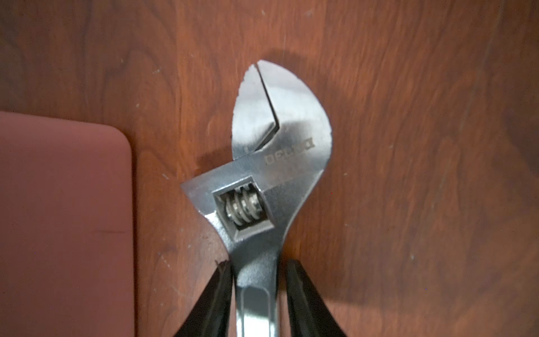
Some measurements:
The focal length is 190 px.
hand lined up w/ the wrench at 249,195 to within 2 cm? No.
